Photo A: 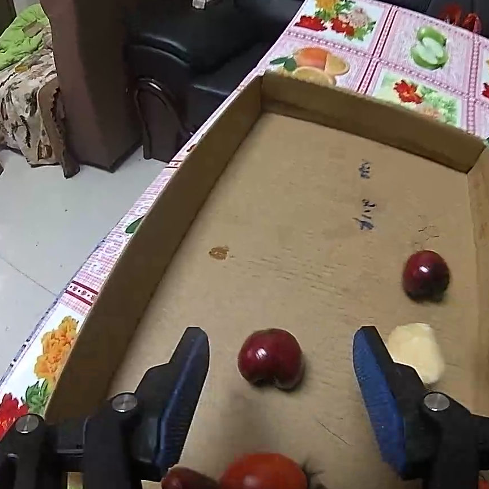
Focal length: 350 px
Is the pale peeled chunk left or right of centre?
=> right
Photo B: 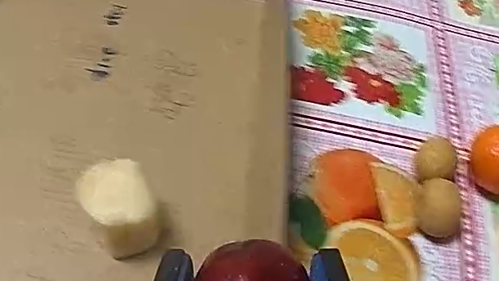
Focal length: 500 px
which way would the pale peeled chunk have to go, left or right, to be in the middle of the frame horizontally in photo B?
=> right
